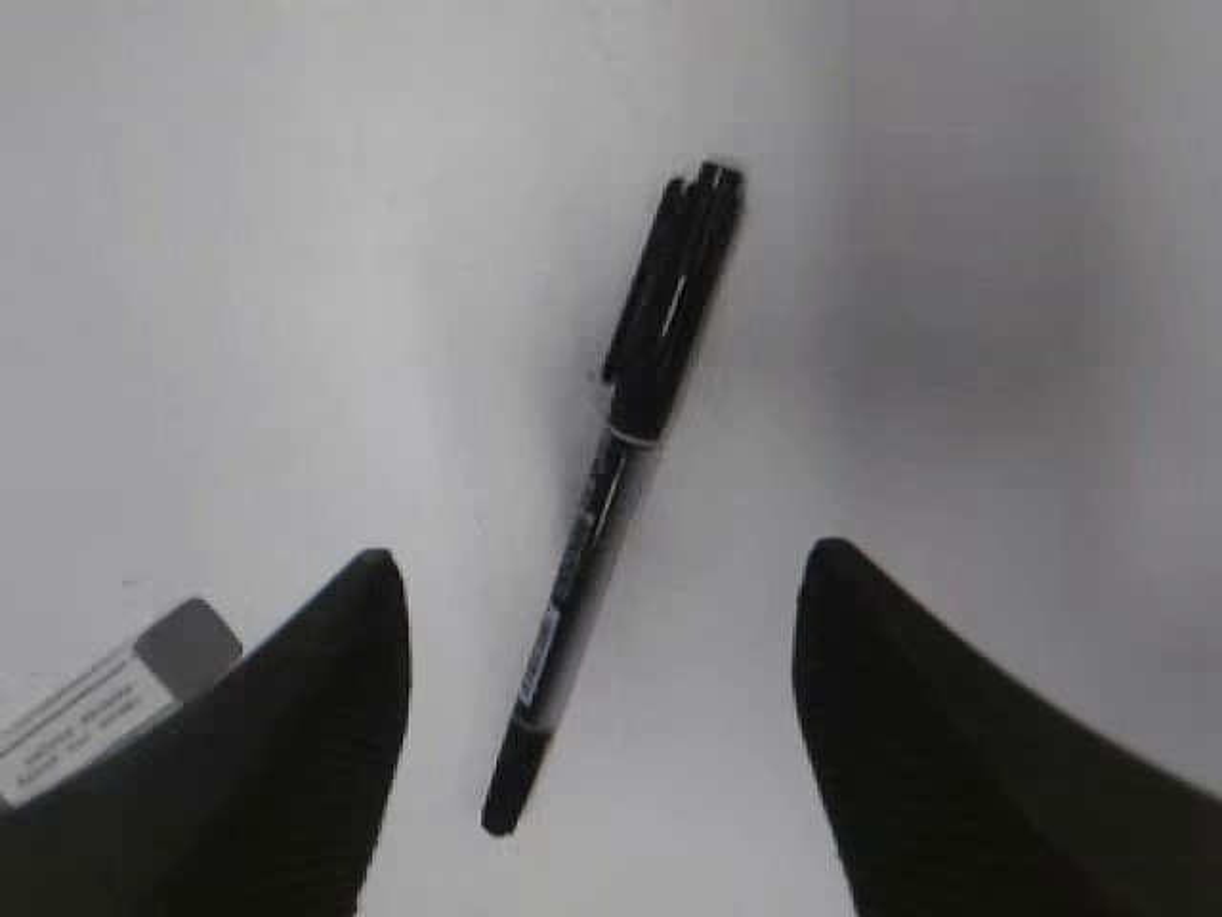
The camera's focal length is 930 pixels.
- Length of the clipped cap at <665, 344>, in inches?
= 1.9
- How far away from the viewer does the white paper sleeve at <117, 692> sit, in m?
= 0.181
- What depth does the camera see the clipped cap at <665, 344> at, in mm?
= 164
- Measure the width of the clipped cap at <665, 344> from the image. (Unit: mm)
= 13
